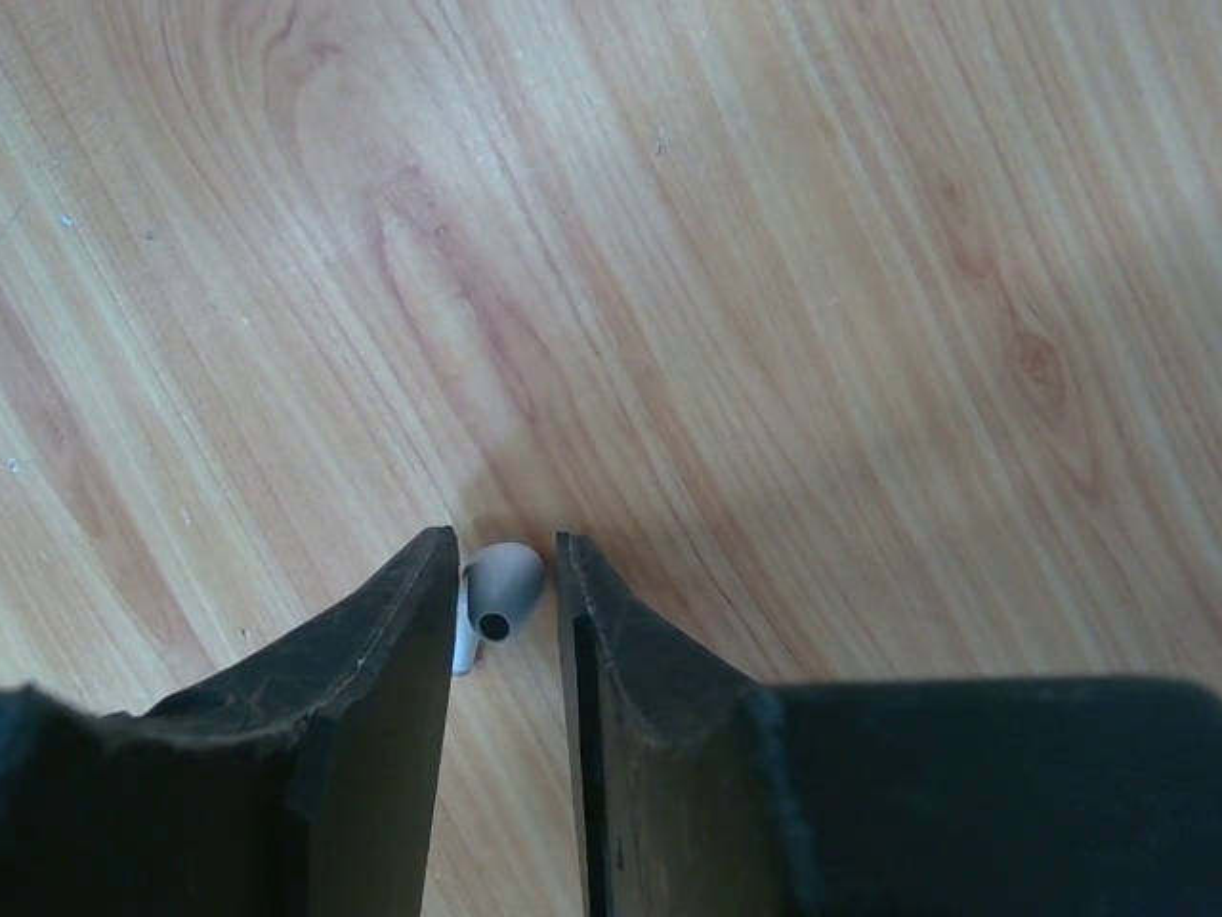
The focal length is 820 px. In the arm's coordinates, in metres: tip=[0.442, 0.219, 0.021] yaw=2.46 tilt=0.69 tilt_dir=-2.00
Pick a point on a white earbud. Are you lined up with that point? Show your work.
White earbud: pixel (501, 577)
Spot straight below the gripper: (508, 553)
Gap right in the picture ≈ 0.000 m
Gap up in the picture ≈ -0.003 m
Picture right, in the arm's axes = (cos(yaw), sin(yaw)) = (cos(2.46), sin(2.46)) = (-0.777, 0.630)
Picture up, in the arm's axes = (-sin(yaw), cos(yaw)) = (-0.630, -0.777)
Move = gap right × picture right + gap up × picture up = 0.000 × (-0.777, 0.630) + (-0.003) × (-0.630, -0.777) = (0.002, 0.002) m
Target = tip + move = (0.442, 0.219) + (0.002, 0.002) = (0.444, 0.221) m
Length of the move = √(0.002² + 0.002²) = 0.003 m
Lined up (within 0.02 m)? 0.003 < 0.02, so yes
